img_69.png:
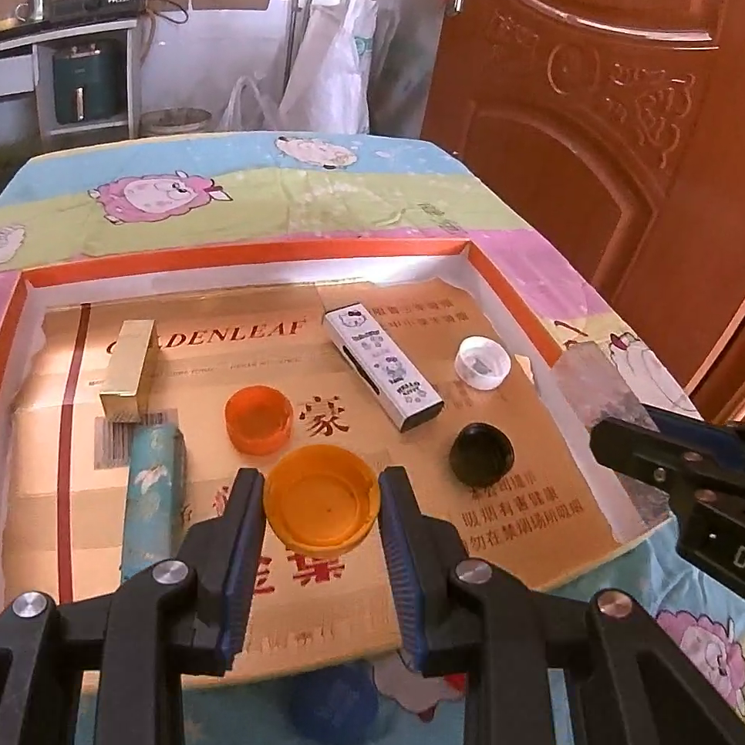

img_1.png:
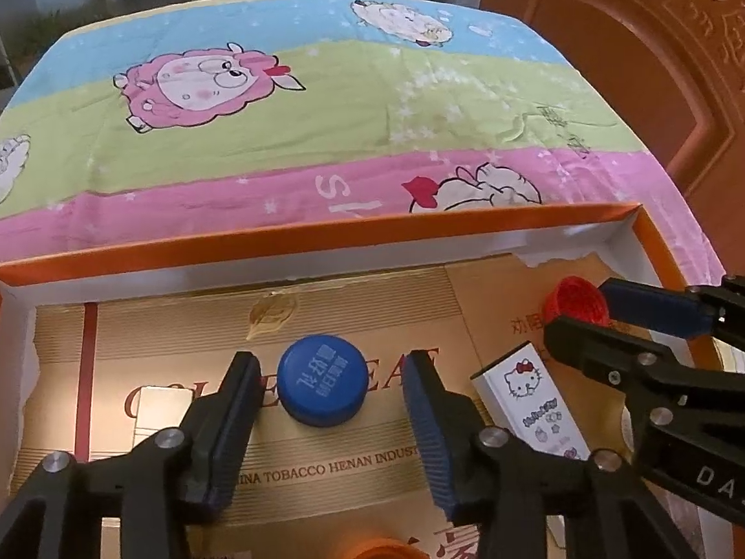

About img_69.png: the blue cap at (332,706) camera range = 12.7 cm
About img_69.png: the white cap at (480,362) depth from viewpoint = 25.0 cm
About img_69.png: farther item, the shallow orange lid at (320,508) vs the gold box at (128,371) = the gold box
